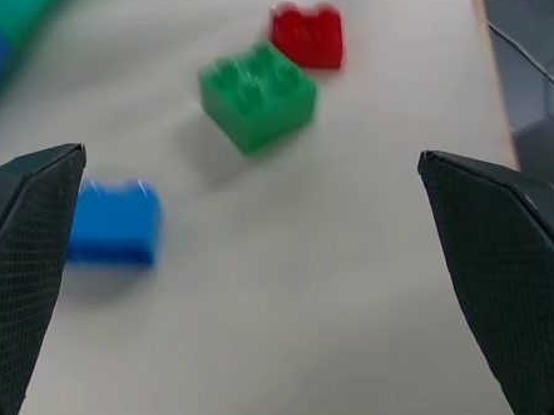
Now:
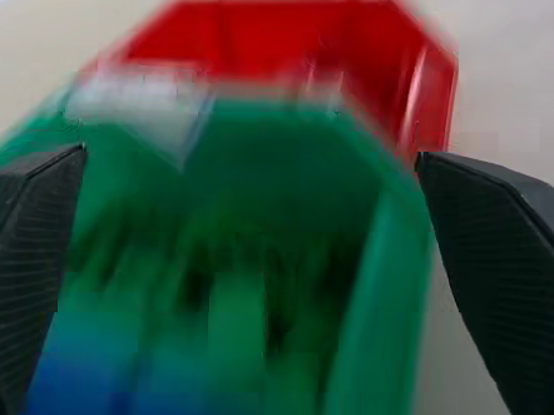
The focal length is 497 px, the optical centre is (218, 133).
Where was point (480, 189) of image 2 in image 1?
on the gripper
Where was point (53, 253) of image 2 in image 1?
on the gripper
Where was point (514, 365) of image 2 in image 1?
on the gripper
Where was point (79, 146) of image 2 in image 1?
on the gripper
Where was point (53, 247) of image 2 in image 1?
on the gripper
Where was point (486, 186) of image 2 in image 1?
on the gripper
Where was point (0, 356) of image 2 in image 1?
on the gripper
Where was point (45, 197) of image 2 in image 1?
on the gripper
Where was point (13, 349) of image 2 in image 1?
on the gripper
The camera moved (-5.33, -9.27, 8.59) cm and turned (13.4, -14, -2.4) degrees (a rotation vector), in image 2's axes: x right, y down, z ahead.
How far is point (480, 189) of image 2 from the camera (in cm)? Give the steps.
In image 1: it moves with the camera, so can't triangulate
Estimated depth ~ 7.9 cm
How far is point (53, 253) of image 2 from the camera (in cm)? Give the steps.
In image 1: it moves with the camera, so can't triangulate
Estimated depth ~ 8.3 cm
